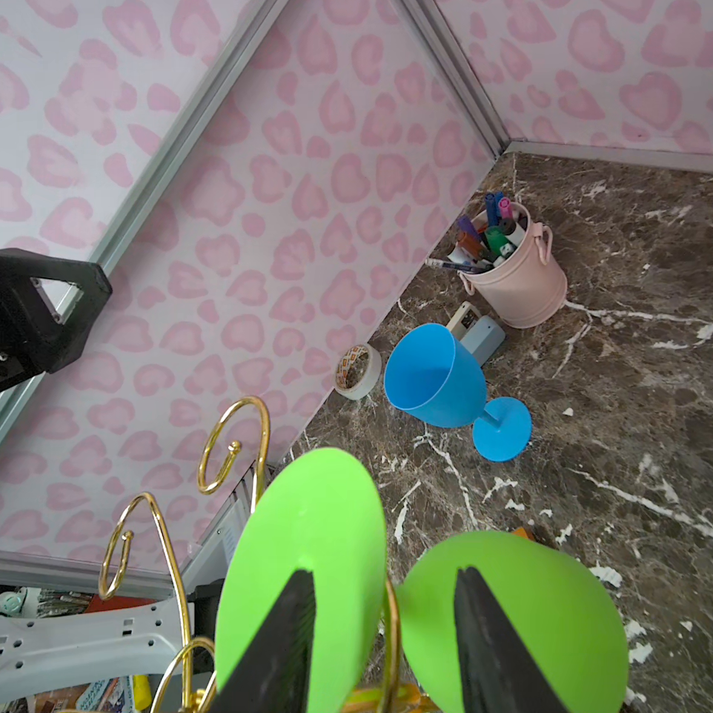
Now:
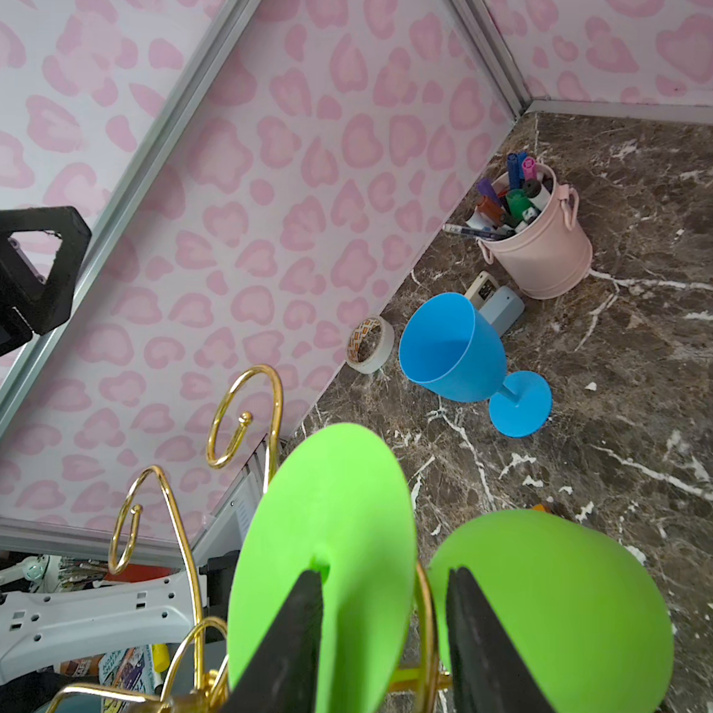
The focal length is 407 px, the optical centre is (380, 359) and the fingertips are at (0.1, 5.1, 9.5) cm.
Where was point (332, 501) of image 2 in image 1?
[315, 522]
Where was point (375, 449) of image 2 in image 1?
[357, 474]
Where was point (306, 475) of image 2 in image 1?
[291, 499]
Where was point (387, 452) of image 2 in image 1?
[367, 477]
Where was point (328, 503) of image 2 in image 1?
[311, 522]
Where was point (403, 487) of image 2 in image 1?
[377, 507]
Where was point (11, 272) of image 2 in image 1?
[29, 312]
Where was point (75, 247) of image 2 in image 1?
[94, 301]
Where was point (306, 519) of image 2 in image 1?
[290, 536]
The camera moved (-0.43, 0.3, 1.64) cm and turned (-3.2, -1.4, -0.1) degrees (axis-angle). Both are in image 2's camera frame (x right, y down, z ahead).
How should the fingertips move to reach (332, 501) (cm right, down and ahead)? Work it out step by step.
Match in image 1: (315, 522)
Lens distortion: small
Without the rotation = (315, 522) rotated by (3.2, 1.4, 0.1) degrees = (326, 496)
Shift in x = 326 - 332 = -6 px, too small to triangulate
Depth by eye ≈ 11.3 cm
Right of the camera ≈ -1.3 cm
Down from the camera ≈ 3.7 cm
From the fingertips = (right, down, depth) - fingertips = (-1.3, 3.7, 11.3) - (0.1, 5.1, 9.5) = (-1.4, -1.4, 1.8) cm
Would the fingertips close on that exact spot? no
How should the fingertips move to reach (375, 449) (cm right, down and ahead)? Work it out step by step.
Match in image 1: (357, 474)
Lens distortion: small
Without the rotation = (357, 474) rotated by (3.2, 1.4, 0.1) degrees = (367, 450)
Shift in x = 367 - 375 = -8 px, too small to triangulate
Depth by eye ≈ 10.7 cm
Right of the camera ≈ -0.1 cm
Down from the camera ≈ 2.2 cm
From the fingertips = (right, down, depth) - fingertips = (-0.1, 2.2, 10.7) - (0.1, 5.1, 9.5) = (-0.2, -2.9, 1.2) cm
Would the fingertips close on that exact spot? no
